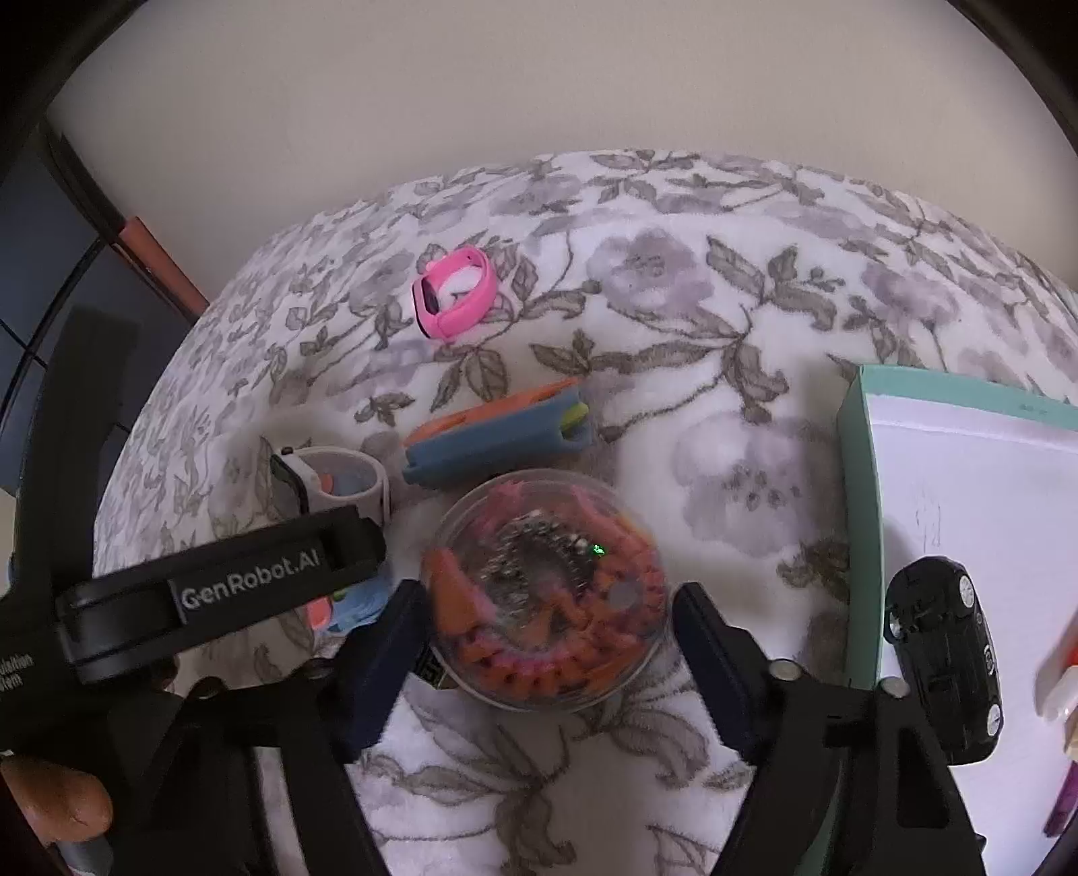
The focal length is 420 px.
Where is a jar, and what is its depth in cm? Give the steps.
Pixel: (548, 593)
Endpoints: (433, 613), (661, 568)
Size in pixels = sqrt((661 - 433)^2 + (613 - 568)^2) = 232 px
Real size ≈ 6.4 cm
Depth = focal length * real size / size in pixels = 420 * 6.4 / 232 = 11.6 cm
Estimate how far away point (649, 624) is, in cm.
10.4
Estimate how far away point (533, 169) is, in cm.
30.0
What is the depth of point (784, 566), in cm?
12.2
